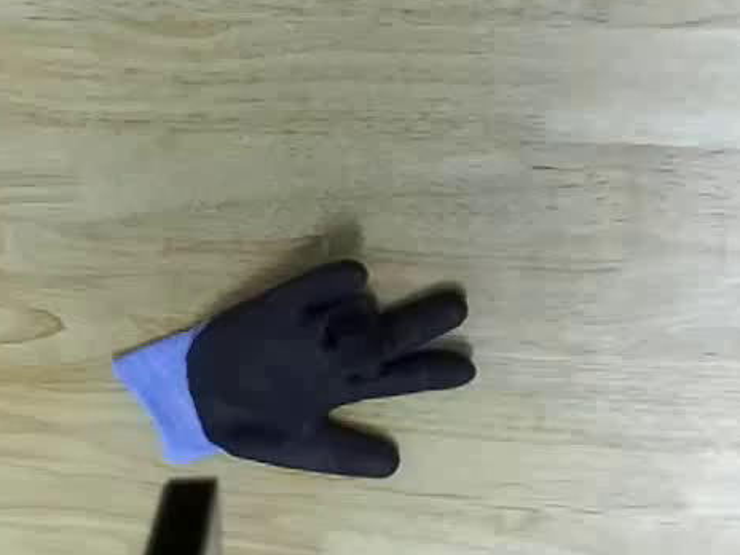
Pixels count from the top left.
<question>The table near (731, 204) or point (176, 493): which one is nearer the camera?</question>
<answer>point (176, 493)</answer>
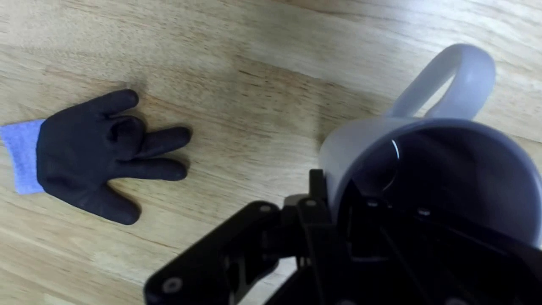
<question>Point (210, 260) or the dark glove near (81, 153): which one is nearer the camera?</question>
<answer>point (210, 260)</answer>
